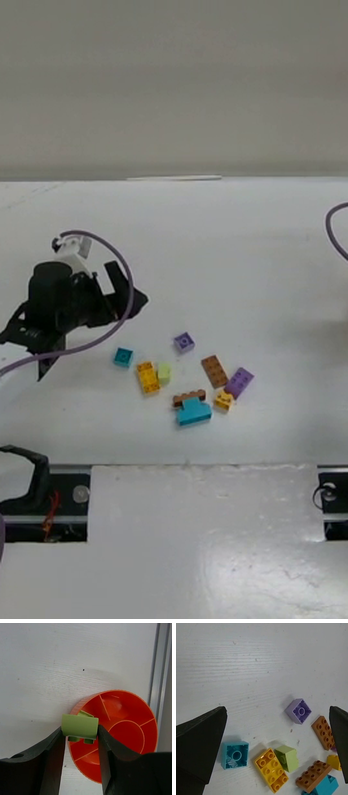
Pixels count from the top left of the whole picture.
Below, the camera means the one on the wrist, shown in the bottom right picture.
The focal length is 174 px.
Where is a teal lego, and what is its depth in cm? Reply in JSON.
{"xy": [235, 754], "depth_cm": 23.2}
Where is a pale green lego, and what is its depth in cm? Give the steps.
Location: (287, 757)
Edge pixels: (282, 745), (295, 769)
Span in pixels = √((295 − 282)² + (769 − 745)²) = 27 px
Actual span ≈ 4.3 cm
Distance from the camera = focal length × actual span ÷ span in pixels = 174 × 4.3 ÷ 27 = 27.7 cm
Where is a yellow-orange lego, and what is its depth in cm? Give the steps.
Location: (272, 768)
Edge pixels: (261, 776), (280, 765)
Span in pixels = √((280 − 261)² + (776 − 765)²) = 22 px
Actual span ≈ 3.3 cm
Distance from the camera = focal length × actual span ÷ span in pixels = 174 × 3.3 ÷ 22 = 26.1 cm
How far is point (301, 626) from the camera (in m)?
0.333
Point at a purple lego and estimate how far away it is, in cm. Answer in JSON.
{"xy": [299, 711], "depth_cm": 30.0}
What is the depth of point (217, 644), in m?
0.244
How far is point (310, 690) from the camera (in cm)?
33.6
